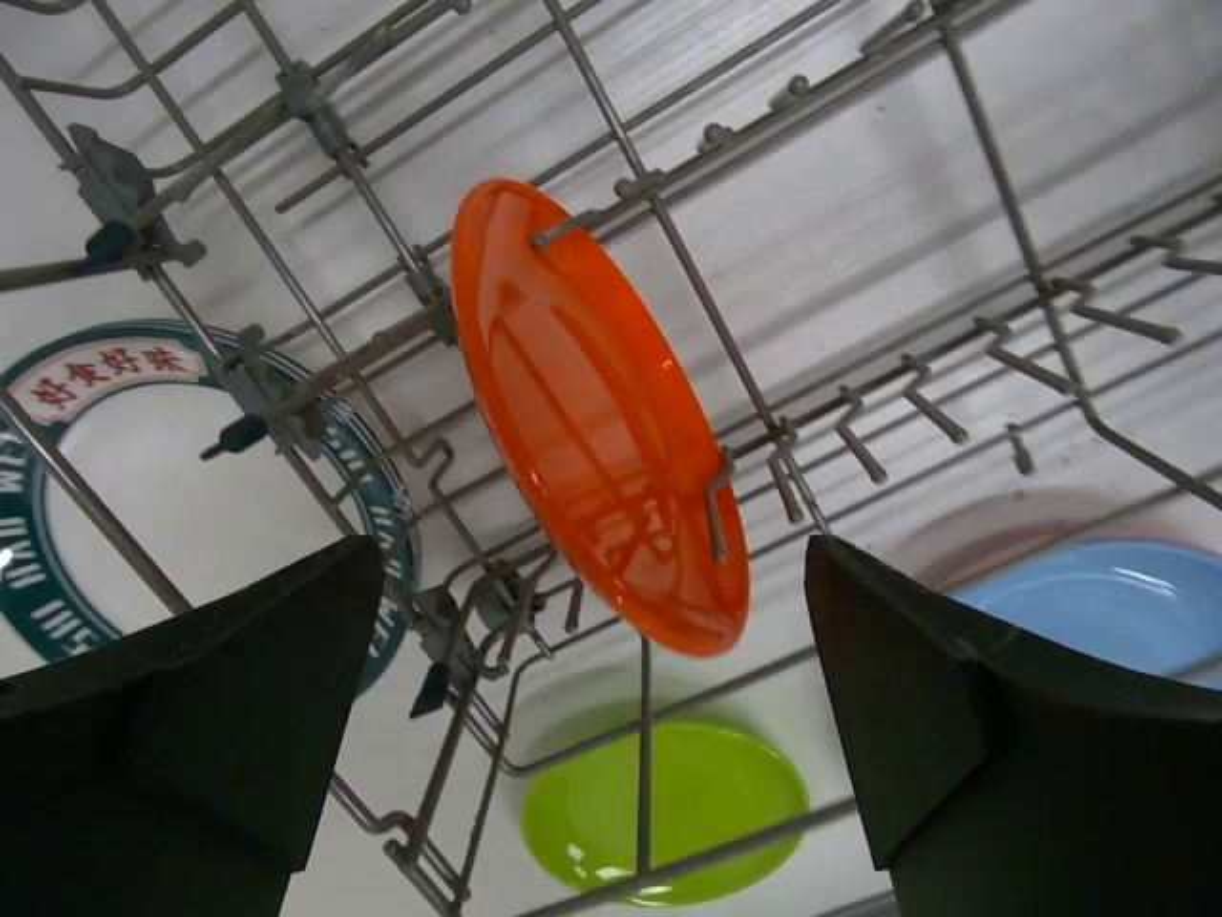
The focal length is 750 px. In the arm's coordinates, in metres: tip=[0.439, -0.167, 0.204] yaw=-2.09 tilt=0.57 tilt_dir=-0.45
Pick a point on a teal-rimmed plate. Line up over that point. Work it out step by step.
Teal-rimmed plate: pixel (105, 381)
Spot straight below the gripper: (620, 371)
Error right in the picture ≈ -0.218 m
Error up in the picture ≈ 0.000 m
Picture right, in the arm's axes = (cos(yaw), sin(yaw)) = (cos(-2.09), sin(-2.09)) = (-0.496, -0.868)
Picture up, in the arm's axes = (-sin(yaw), cos(yaw)) = (0.868, -0.496)
Move = error right * picture right + error up * picture up = -0.218 * (-0.496, -0.868) + 0.000 * (0.868, -0.496) = (0.108, 0.189) m
Goal = tip + move = (0.439, -0.167) + (0.108, 0.189) = (0.547, 0.022) m
Length of the move = sqrt(0.108^2 + 0.189^2) = 0.218 m
Lined up before the move (within 0.02 m)? 0.218 >= 0.02, so no
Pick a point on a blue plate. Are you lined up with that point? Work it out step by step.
Blue plate: pixel (1108, 602)
Spot straight below the gripper: (620, 371)
Error right in the picture ≈ 0.226 m
Error up in the picture ≈ -0.108 m
Picture right, in the arm's axes = (cos(yaw), sin(yaw)) = (cos(-2.09), sin(-2.09)) = (-0.496, -0.868)
Picture up, in the arm's axes = (-sin(yaw), cos(yaw)) = (0.868, -0.496)
Move = error right * picture right + error up * picture up = 0.226 * (-0.496, -0.868) + (-0.108) * (0.868, -0.496) = (-0.206, -0.143) m
Goal = tip + move = (0.439, -0.167) + (-0.206, -0.143) = (0.233, -0.310) m
Length of the move = sqrt((-0.206)^2 + (-0.143)^2) = 0.251 m
Lined up (within 0.02 m)? 0.251 >= 0.02, so no
